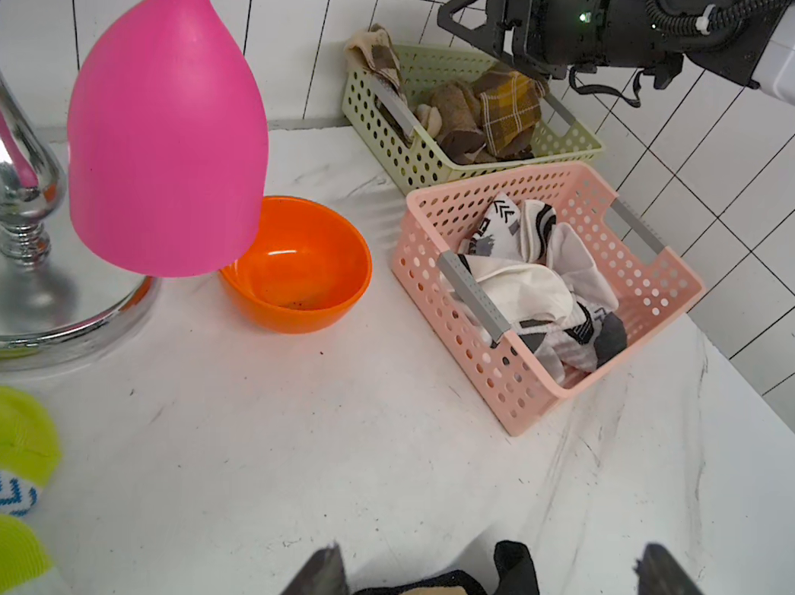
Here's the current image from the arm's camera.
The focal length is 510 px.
Along the tool axis, the glossy orange bowl at <298, 280> sits beyond the tool tip by 12.0 inches.
Relative to the end effector, the glossy orange bowl at <298, 280> falls on the left.
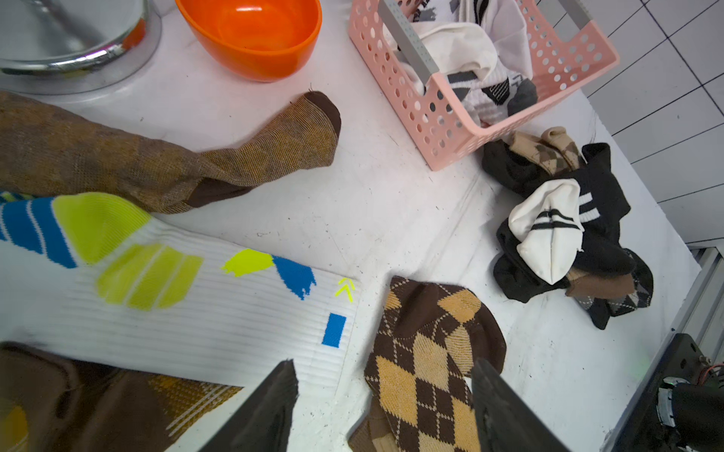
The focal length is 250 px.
Along the tool axis, the sock at <81, 156> sits beyond the tool tip by 3.9 inches.
Relative to the end effector, the pink basket at <443, 130> falls on the right.
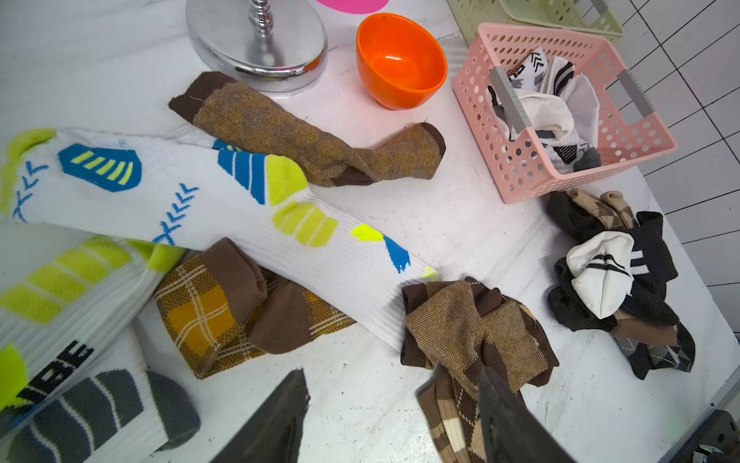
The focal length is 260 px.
Along the tool axis, the orange bowl at <402, 61> sits beyond the tool tip by 13.1 inches.
Relative to the end effector, the orange bowl at <402, 61> falls on the right.
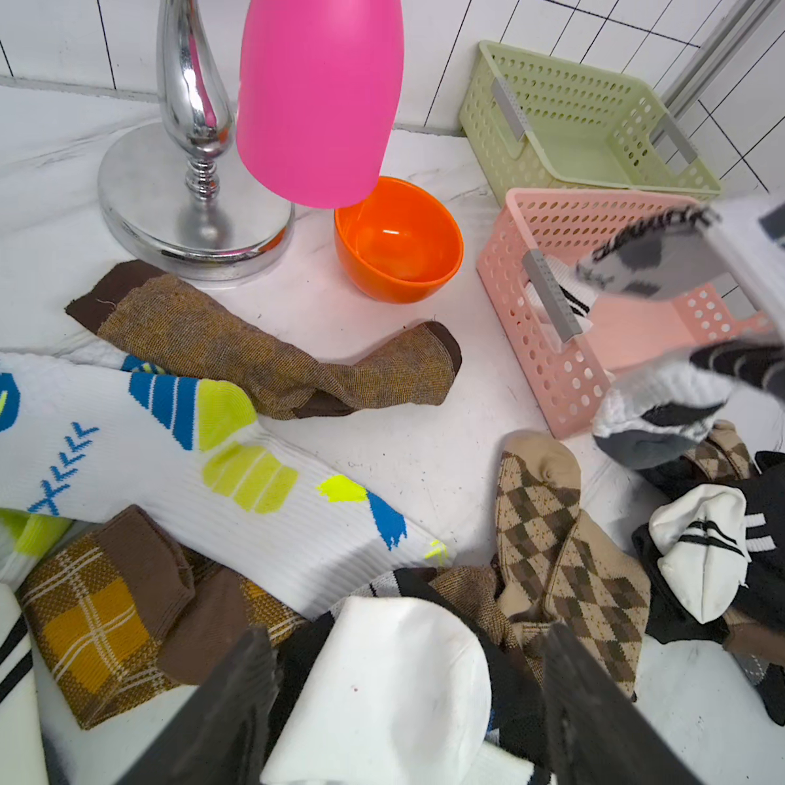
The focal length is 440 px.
Along the tool axis, the white sock at <699, 524> sits beyond the tool tip by 7.8 inches.
Relative to the end effector, the white sock at <699, 524> falls on the right.
